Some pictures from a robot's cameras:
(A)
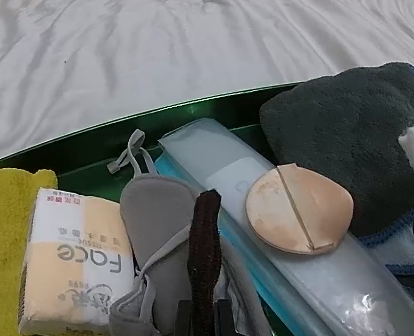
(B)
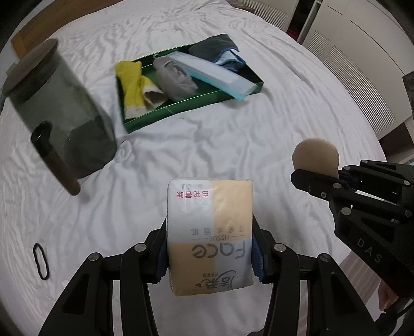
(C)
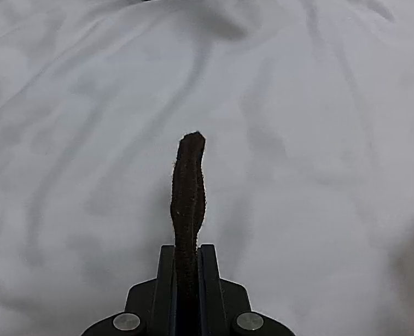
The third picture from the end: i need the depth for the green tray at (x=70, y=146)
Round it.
20 centimetres.
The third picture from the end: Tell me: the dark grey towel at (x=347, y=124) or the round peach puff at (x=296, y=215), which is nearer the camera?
The round peach puff.
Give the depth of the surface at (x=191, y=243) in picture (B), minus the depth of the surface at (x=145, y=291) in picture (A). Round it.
-3 centimetres.
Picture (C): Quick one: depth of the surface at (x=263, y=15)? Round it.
19 centimetres.
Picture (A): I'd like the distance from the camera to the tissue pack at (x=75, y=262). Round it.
13 centimetres.
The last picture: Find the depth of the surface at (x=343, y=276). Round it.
15 centimetres.
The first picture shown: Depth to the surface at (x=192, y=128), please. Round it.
21 centimetres.
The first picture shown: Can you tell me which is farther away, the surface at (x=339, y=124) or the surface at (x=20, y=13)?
The surface at (x=20, y=13).
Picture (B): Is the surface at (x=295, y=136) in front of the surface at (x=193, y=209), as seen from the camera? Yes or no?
No.
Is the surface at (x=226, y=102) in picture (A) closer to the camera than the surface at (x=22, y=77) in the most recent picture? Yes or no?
No.
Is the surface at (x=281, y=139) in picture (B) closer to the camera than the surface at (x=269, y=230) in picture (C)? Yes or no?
No.
